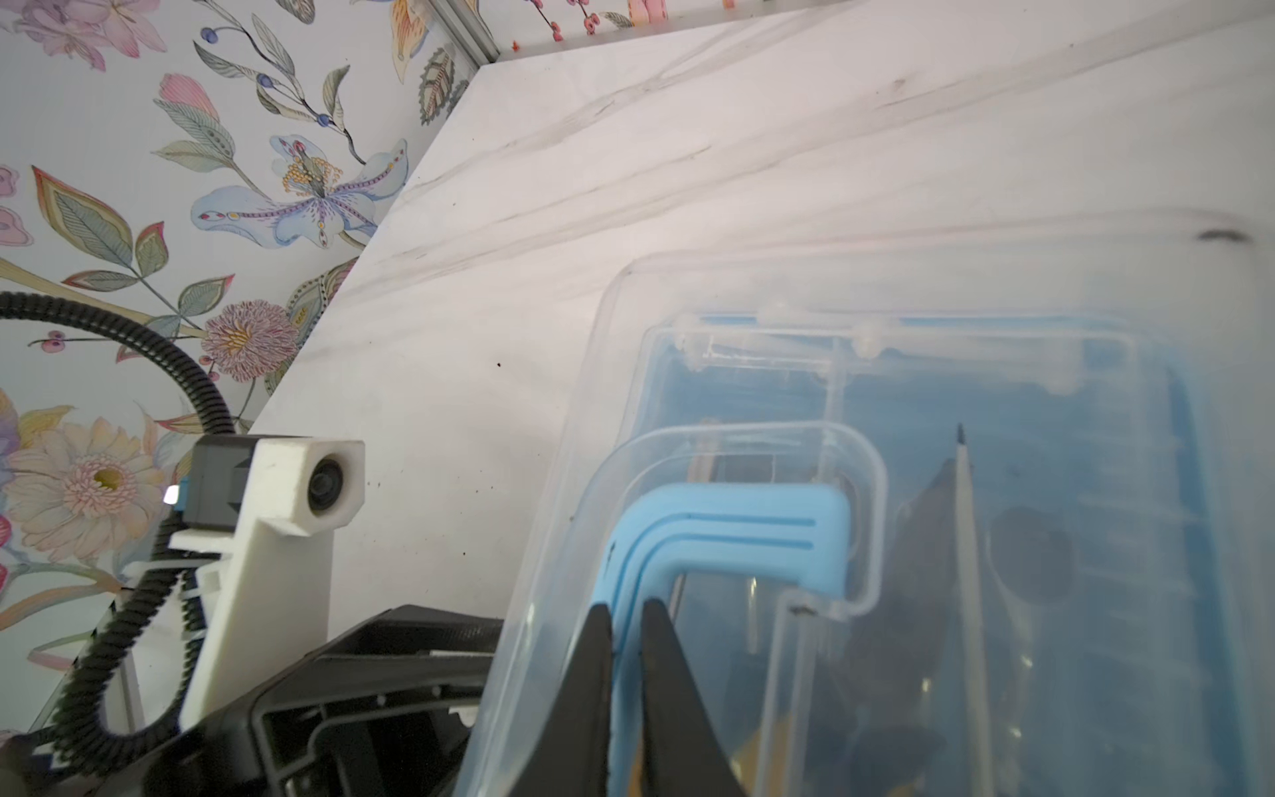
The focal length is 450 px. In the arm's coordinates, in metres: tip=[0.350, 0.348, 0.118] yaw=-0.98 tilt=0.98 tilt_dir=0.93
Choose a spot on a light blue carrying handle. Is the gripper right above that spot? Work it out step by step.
Light blue carrying handle: pixel (697, 529)
Where the gripper would land: (747, 611)
Offset right in the picture: about 0.019 m, after correcting for the viewing angle (in raw pixels, the point is left of the landing spot)
Offset up in the picture: about 0.019 m
Picture right, in the arm's axes = (cos(yaw), sin(yaw)) = (cos(-0.98), sin(-0.98)) = (0.557, -0.830)
Picture up, in the arm's axes = (-sin(yaw), cos(yaw)) = (0.830, 0.557)
Move = offset right * picture right + offset up * picture up = 0.019 * (0.557, -0.830) + 0.019 * (0.830, 0.557) = (0.026, -0.005) m
New position = tip + move = (0.350, 0.348) + (0.026, -0.005) = (0.376, 0.343) m
Distance to move = sqrt(0.026^2 + (-0.005)^2) = 0.026 m
Lined up (within 0.02 m)? 0.026 >= 0.02, so no
